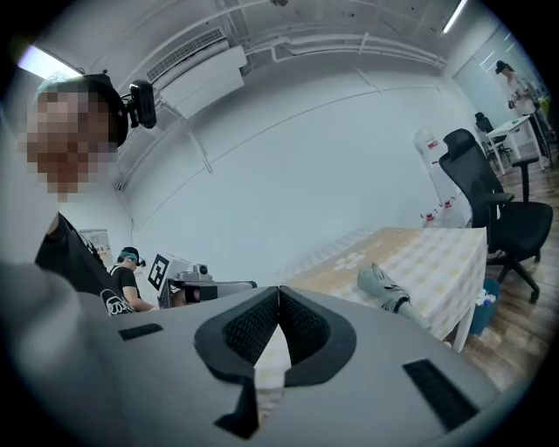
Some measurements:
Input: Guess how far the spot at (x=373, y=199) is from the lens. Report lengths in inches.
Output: 45.7 in
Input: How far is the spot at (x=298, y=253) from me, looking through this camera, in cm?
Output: 125.9 cm
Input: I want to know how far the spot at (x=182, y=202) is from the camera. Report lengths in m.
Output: 1.423 m
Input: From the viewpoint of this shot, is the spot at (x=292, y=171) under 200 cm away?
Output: yes
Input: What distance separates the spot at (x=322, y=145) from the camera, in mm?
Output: 1227 mm
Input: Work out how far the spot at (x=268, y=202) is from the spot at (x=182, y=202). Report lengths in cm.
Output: 109.6 cm
